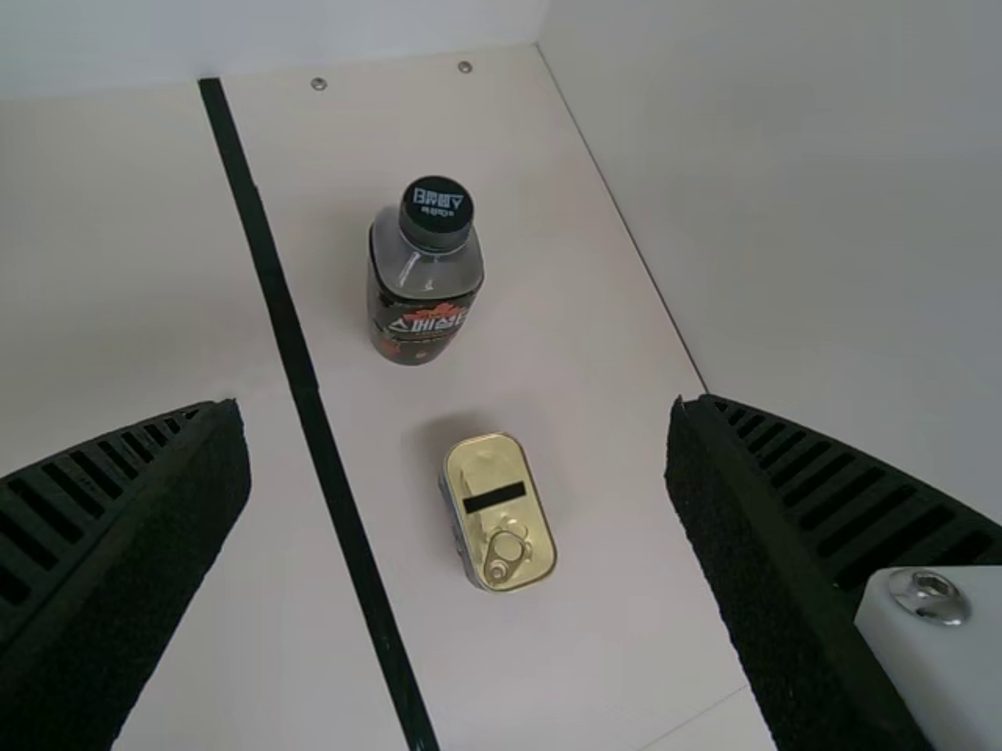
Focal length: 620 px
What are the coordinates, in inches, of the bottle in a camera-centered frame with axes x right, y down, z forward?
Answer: (-1.7, -2.5, 13.7)
